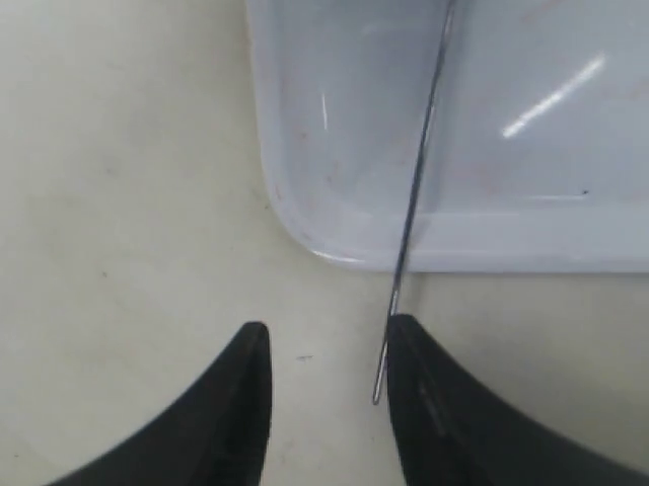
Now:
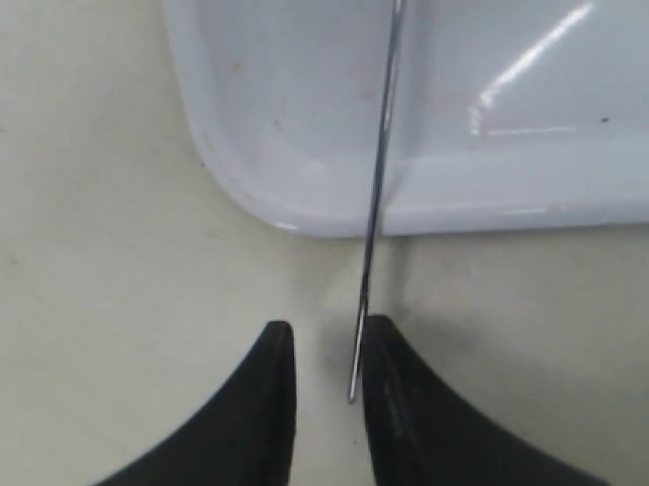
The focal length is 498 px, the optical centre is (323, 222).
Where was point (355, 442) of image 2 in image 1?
[375, 440]
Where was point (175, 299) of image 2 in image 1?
[236, 311]
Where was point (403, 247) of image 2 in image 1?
[423, 282]
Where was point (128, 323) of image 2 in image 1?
[195, 329]
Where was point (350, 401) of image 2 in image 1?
[375, 402]
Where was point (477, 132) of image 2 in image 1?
[486, 195]
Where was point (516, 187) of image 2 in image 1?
[516, 241]
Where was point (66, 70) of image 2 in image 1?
[168, 129]
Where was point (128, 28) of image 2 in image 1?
[220, 102]
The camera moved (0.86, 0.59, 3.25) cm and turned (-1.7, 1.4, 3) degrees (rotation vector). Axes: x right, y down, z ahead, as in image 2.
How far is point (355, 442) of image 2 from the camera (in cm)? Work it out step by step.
Same point in image 1: (375, 440)
Lens distortion: small
Without the rotation = (375, 440) rotated by (1.7, -1.4, -3) degrees = (373, 419)
Shift in y = 419 − 442 = -23 px
Pixels from centre = 419 − 222 = 197 px
Depth = (focal length × move down − pixels from centre × move ahead) / shift = (498 × 0.59 − 197 × 3.25) / (-23) = (293.82 − 640.25) / (-23) = -346.43 / (-23) = 15.1 cm
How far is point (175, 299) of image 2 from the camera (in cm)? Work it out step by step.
Same point in image 1: (236, 311)
Lens distortion: small
Without the rotation = (236, 311) rotated by (1.7, -1.4, -3) degrees = (228, 301)
Shift in x = 228 − 175 = 53 px
Pixels from centre = 228 − 323 = -95 px
Depth = (focal length × move right − pixels from centre × move ahead) / shift = (498 × 0.86 − (-95) × 3.25) / 53 = (428.28 − (-308.75)) / 53 = 737.03 / 53 = 13.9 cm
